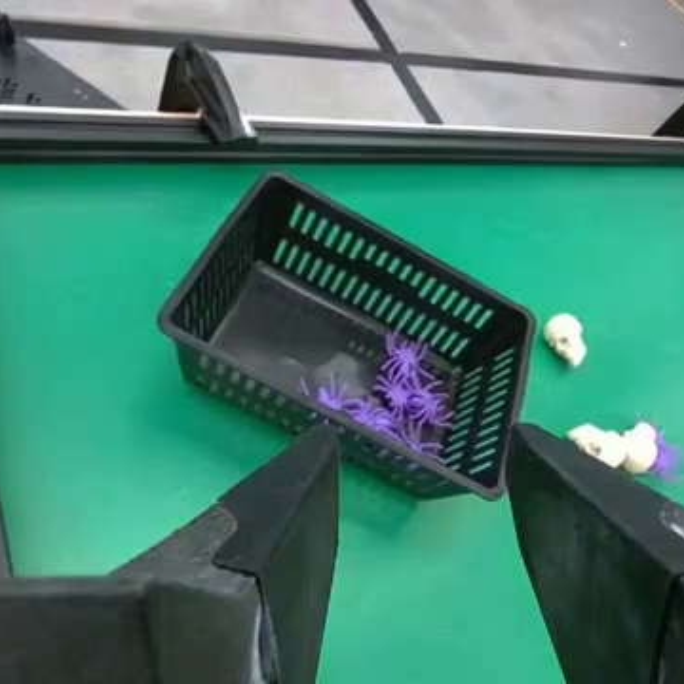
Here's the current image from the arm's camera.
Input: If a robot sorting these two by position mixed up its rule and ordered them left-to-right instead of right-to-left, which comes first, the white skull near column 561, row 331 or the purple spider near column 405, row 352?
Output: The purple spider
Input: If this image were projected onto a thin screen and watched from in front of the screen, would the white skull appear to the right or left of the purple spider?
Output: Right
